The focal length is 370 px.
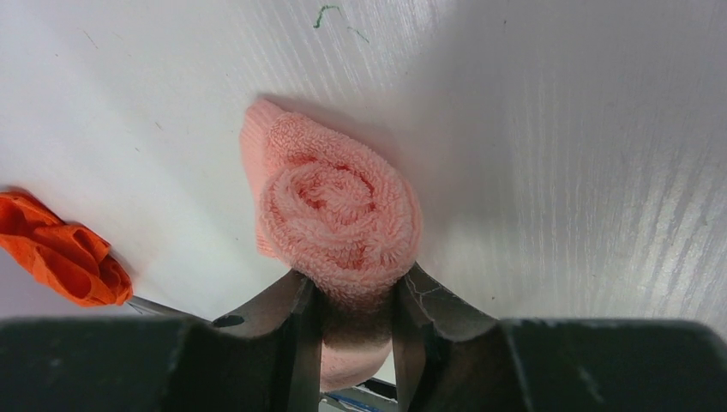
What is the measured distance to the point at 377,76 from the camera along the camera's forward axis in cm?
11.5

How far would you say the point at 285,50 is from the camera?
0.403ft

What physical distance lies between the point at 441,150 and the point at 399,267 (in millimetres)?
42

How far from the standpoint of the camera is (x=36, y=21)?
172mm

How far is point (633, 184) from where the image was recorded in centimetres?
10.4

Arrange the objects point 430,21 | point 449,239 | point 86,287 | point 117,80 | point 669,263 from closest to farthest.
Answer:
1. point 430,21
2. point 669,263
3. point 449,239
4. point 117,80
5. point 86,287

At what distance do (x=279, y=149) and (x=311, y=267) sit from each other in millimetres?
54

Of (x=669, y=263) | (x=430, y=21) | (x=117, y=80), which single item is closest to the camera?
(x=430, y=21)

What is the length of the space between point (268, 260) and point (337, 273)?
152mm

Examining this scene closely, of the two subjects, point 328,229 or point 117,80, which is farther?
point 117,80

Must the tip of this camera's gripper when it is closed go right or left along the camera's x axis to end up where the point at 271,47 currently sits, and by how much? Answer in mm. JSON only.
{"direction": "left", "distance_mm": 29}

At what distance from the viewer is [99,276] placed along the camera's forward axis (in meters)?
0.446

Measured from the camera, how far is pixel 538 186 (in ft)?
0.387

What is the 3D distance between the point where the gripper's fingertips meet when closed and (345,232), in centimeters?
3.2

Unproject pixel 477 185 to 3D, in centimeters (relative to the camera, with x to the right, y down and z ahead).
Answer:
(4.0, -0.7, 12.8)

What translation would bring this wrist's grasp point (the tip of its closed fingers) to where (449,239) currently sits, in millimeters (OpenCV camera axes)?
(38, -3, 6)

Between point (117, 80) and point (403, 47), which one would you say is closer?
point (403, 47)

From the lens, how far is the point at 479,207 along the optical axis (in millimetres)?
135

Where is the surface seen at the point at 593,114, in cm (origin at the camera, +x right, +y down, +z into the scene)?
(6.0, -2.4, 9.5)

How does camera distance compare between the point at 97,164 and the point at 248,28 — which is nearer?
the point at 248,28

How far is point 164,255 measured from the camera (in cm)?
35.3

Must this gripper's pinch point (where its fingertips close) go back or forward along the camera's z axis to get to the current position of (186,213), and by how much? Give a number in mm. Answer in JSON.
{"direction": "forward", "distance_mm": 106}

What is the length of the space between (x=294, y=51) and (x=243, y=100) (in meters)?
0.039

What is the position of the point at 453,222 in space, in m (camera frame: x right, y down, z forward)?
(0.036, 0.006, 0.147)

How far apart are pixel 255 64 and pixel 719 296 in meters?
0.174

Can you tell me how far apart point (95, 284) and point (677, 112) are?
517mm

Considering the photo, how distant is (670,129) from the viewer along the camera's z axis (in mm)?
90
